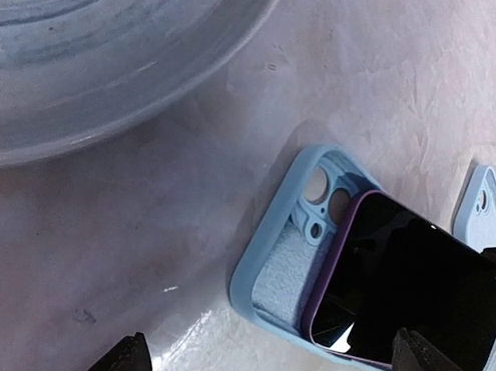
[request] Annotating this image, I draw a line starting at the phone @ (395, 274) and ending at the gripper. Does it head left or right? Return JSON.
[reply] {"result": "left"}
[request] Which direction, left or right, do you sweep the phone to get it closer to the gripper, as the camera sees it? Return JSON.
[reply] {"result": "left"}
